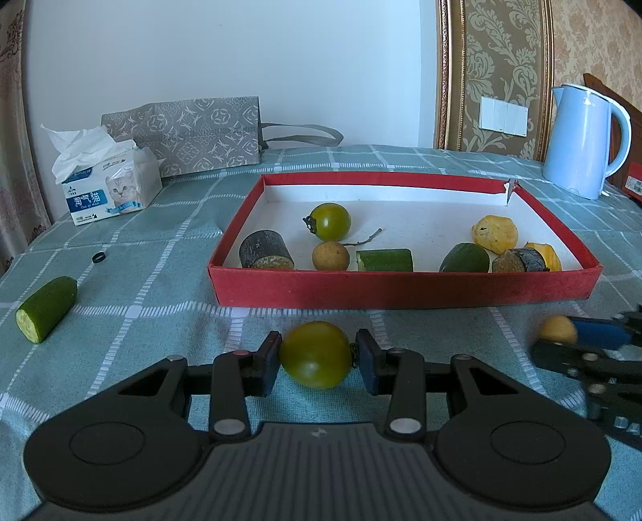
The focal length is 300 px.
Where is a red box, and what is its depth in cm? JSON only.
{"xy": [237, 286], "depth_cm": 18.7}
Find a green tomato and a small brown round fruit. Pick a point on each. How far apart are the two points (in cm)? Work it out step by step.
Green tomato: pixel (315, 355), depth: about 12.7 cm
Small brown round fruit: pixel (331, 255), depth: about 20.7 cm
Gap across the image: about 4.7 cm
Depth gap = 20.7 - 12.7 = 8.0 cm
Straight-line distance = sqrt(gap across the image^2 + depth gap^2) = sqrt(4.7^2 + 8.0^2) = 9.3 cm
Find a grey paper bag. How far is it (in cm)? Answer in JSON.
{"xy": [204, 134], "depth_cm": 43.8}
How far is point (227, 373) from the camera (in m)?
0.08
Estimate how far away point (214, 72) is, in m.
0.62
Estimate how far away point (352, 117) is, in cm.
72.2
